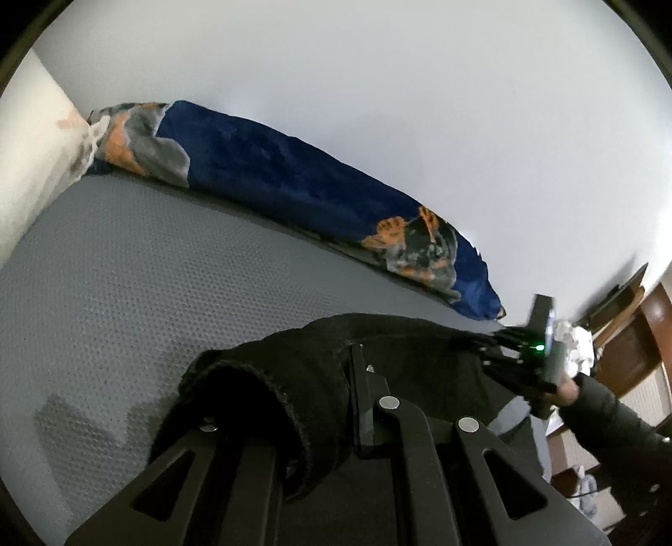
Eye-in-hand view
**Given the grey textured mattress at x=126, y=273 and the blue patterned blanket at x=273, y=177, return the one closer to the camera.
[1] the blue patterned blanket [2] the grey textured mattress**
2

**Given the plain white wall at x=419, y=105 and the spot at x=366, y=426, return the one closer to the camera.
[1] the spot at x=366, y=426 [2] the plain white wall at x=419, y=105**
1

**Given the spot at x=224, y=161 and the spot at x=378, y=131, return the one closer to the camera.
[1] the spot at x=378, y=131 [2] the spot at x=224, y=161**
2

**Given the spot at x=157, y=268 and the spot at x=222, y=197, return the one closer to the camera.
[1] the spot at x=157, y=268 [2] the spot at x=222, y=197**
1

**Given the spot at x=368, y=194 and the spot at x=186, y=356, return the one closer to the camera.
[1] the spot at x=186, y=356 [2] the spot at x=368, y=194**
1

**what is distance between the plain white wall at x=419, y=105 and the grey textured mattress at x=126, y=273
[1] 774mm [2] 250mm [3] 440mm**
3

